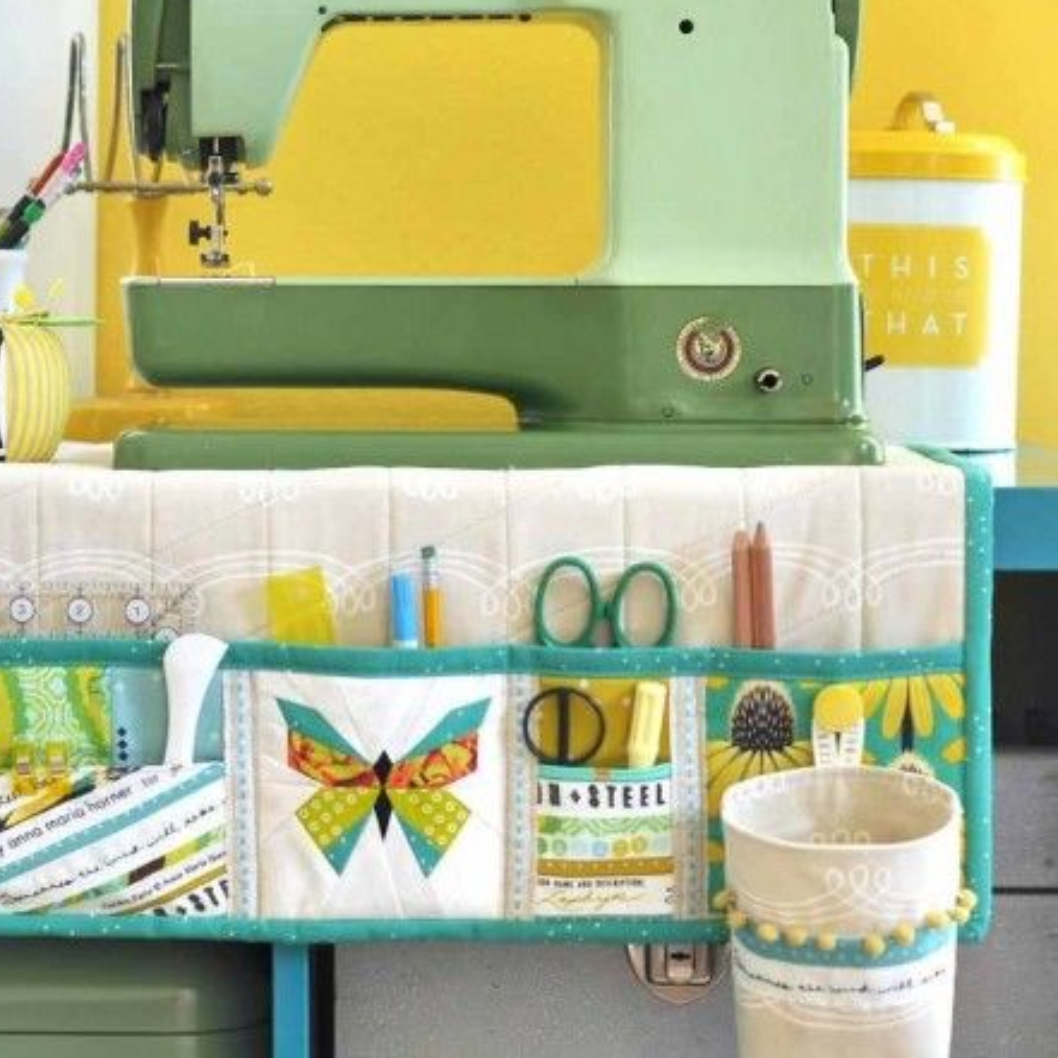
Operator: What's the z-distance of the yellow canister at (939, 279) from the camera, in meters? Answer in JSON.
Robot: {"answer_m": 1.71}
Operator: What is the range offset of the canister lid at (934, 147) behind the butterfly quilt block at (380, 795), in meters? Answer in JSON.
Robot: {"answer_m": 0.28}
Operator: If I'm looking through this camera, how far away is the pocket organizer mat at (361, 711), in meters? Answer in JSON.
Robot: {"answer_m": 1.42}
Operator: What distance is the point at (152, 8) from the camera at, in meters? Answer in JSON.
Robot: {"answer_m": 1.50}
